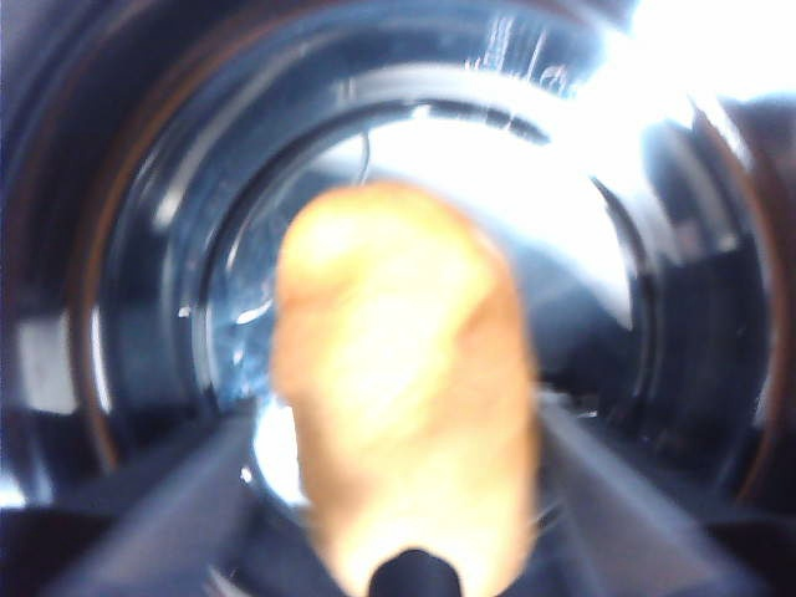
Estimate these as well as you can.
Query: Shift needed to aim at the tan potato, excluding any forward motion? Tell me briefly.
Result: 0.001 m left and 0.026 m up.
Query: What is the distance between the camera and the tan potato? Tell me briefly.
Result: 0.096 m.
